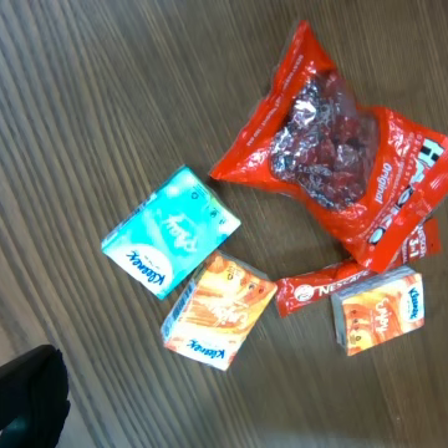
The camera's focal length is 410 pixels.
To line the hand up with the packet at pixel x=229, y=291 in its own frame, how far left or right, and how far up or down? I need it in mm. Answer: Left: 25 mm / down: 90 mm.
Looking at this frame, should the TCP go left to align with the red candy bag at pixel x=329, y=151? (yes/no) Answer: No.
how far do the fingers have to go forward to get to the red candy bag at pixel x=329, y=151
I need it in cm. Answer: 18.8 cm.
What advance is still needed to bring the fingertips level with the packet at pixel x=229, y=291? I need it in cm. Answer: 15.7 cm.
